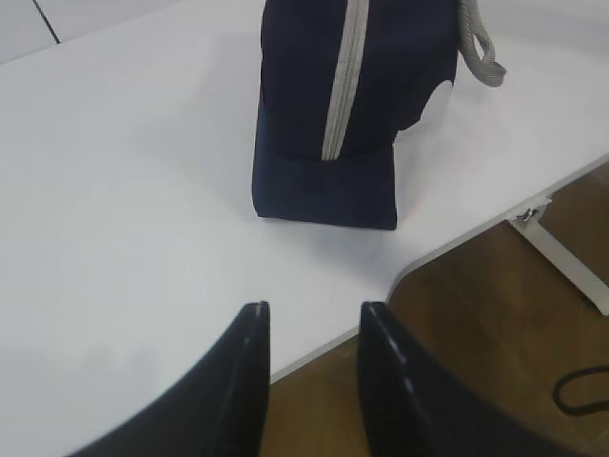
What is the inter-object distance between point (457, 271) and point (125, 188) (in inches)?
35.82

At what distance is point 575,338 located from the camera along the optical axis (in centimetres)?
106.4

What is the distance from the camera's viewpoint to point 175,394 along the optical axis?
7.7 cm

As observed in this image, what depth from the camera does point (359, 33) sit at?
0.279 meters

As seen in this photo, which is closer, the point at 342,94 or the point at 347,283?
the point at 342,94

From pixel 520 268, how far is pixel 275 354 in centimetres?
97.7

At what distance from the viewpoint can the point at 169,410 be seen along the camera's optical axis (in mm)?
72

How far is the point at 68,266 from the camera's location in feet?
1.415

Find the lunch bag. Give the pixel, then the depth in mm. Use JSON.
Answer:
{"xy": [328, 143], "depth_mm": 342}

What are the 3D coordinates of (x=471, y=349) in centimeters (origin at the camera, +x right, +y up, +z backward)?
(37.6, -30.8, -106.1)

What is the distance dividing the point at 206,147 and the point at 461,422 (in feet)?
1.536

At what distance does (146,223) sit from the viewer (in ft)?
1.484

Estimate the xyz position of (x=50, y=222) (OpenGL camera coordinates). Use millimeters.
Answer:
(-249, -9, -464)

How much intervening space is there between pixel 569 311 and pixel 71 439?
109.6cm

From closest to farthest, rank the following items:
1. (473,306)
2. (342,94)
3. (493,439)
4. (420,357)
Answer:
(493,439) → (420,357) → (342,94) → (473,306)

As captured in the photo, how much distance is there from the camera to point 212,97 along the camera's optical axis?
556 mm

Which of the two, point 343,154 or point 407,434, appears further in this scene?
point 343,154

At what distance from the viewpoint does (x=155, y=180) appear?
1.591ft
